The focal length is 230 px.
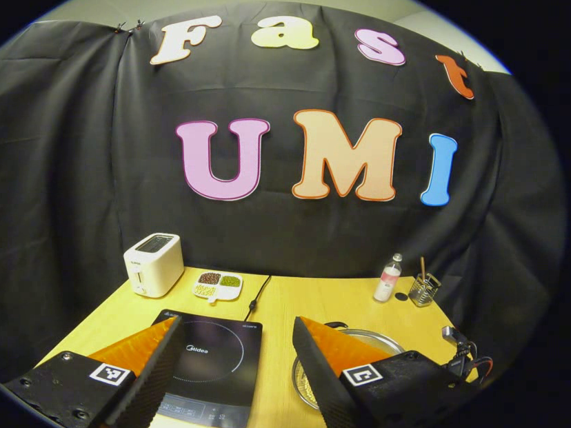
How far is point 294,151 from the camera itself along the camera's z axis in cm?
61.9

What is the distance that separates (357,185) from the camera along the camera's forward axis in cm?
64.1

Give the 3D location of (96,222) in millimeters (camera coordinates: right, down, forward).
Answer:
(-689, 28, 590)

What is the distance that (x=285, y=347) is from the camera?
425mm

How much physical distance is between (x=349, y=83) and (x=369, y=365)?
2.453 feet

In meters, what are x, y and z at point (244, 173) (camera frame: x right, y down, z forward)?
(-0.120, -0.140, 0.645)

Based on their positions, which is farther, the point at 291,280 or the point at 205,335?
the point at 291,280

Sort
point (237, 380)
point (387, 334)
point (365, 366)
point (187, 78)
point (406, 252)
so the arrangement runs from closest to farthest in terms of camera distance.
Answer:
point (365, 366)
point (237, 380)
point (387, 334)
point (187, 78)
point (406, 252)

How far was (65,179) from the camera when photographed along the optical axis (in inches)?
17.75

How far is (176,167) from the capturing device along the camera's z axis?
25.53 inches

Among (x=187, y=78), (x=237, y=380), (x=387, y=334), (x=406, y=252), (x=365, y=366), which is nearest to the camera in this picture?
(x=365, y=366)

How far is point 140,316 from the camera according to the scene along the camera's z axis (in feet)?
1.417

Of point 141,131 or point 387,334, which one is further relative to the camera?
point 141,131

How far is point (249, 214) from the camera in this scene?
0.687 m

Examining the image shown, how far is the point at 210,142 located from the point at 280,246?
1.450 ft

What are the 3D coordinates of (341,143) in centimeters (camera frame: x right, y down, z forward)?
(17.2, -23.4, 60.3)

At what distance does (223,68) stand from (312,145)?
0.415 metres

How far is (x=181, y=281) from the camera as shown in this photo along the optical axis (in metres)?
0.638

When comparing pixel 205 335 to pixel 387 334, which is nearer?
pixel 205 335

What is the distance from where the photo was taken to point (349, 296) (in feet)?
2.148

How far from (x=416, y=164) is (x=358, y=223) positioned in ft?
0.995

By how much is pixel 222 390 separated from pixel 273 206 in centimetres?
56.9

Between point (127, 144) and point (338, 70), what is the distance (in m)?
0.793
